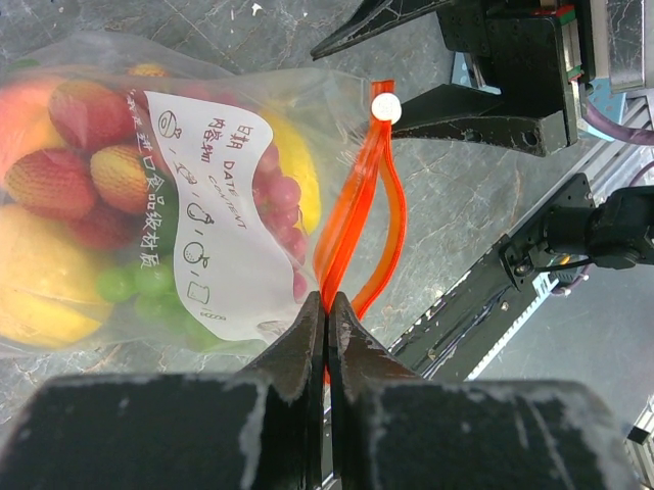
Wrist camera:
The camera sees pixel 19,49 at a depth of 26.4 centimetres.
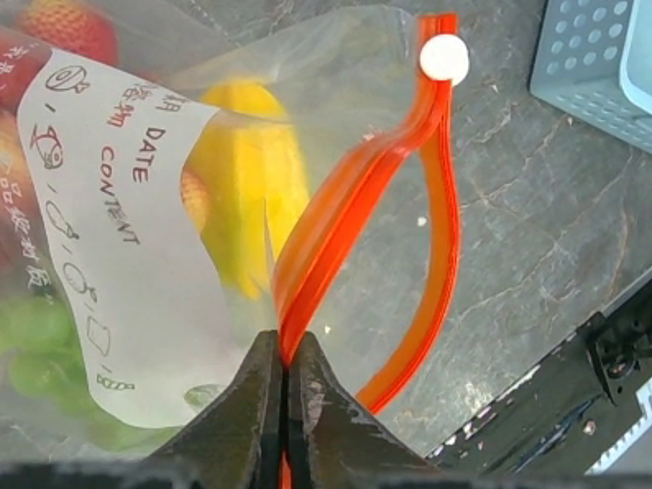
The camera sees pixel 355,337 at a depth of 41.0 centimetres.
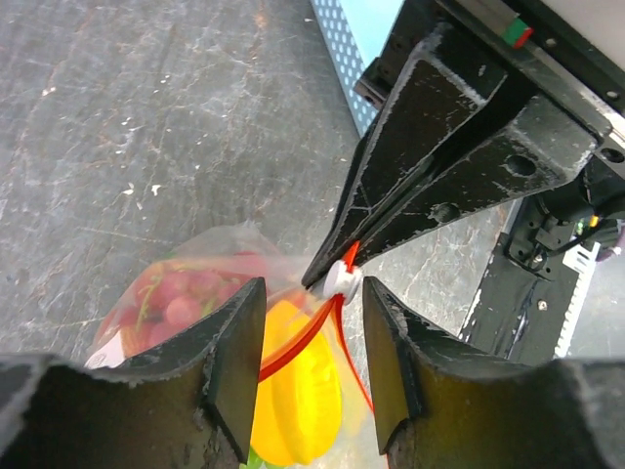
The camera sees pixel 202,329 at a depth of 9.4 centimetres.
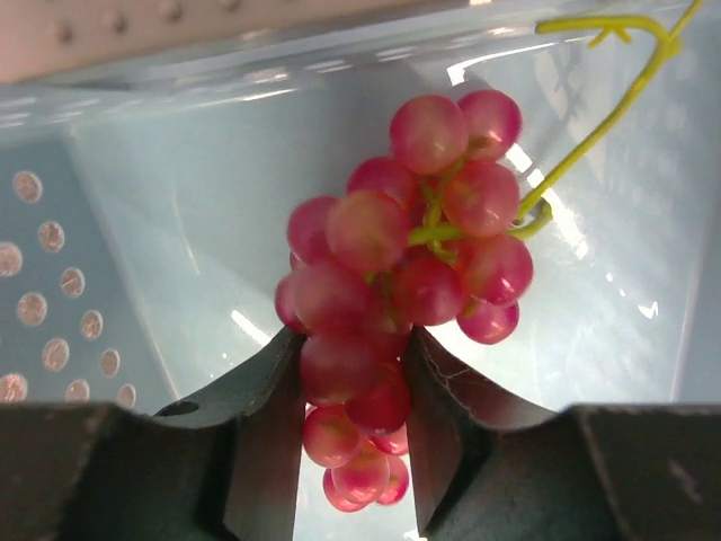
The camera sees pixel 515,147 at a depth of 12.7 centimetres.
